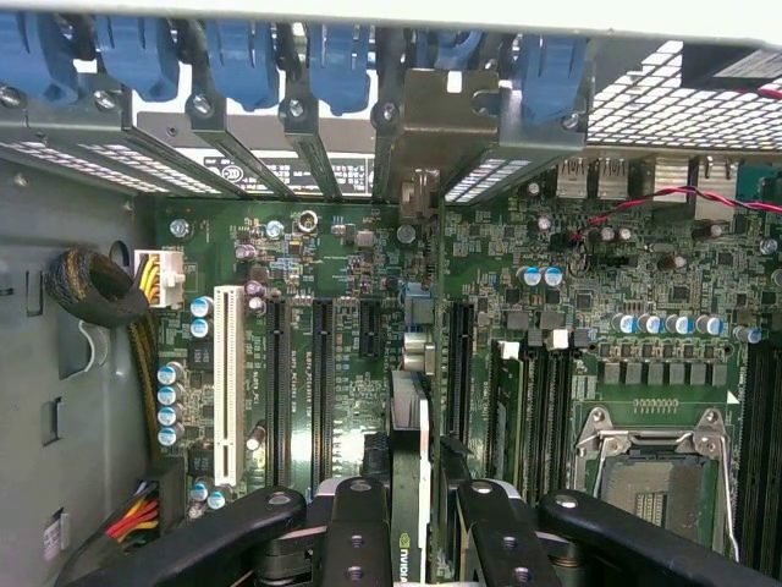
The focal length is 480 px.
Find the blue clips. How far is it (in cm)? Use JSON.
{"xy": [244, 61], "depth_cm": 9.0}
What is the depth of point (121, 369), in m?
0.20
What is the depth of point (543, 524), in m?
0.10
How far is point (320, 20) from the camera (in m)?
0.07
